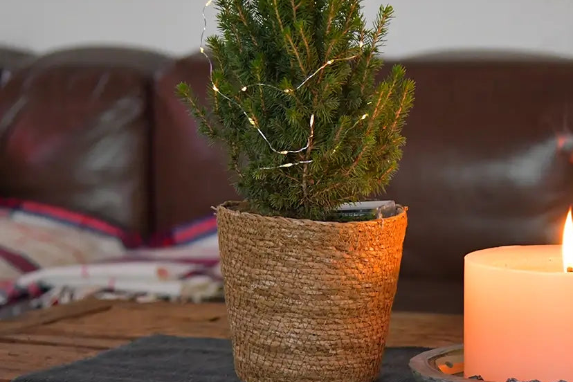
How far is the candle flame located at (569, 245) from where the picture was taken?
113.0 cm
